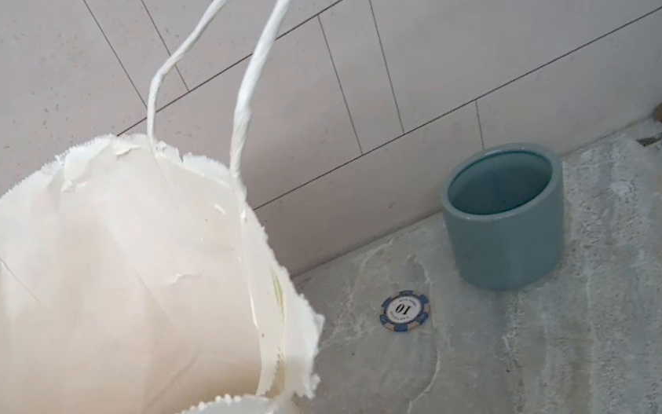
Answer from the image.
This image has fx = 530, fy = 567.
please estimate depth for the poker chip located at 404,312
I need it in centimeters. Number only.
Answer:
45.8
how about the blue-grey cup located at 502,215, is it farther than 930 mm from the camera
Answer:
no
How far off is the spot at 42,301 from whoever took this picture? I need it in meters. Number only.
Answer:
0.268
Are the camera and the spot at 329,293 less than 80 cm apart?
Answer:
yes
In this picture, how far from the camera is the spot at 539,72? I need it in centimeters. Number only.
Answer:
52.4
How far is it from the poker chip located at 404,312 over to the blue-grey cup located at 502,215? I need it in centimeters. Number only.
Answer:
10.6
